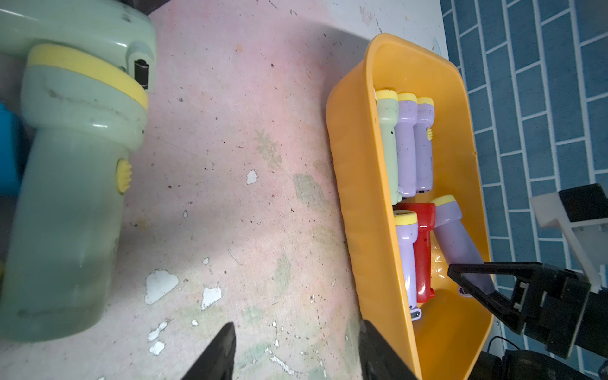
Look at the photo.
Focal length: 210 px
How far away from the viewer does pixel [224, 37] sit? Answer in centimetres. I'd say 18 cm.
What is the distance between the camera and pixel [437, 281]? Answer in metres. Approximately 0.37 m.
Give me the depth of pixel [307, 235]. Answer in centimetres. Looks like 22 cm.
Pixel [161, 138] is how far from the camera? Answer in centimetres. That's 15 cm.
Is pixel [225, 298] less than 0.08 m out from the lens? no
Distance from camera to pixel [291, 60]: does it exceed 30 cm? no
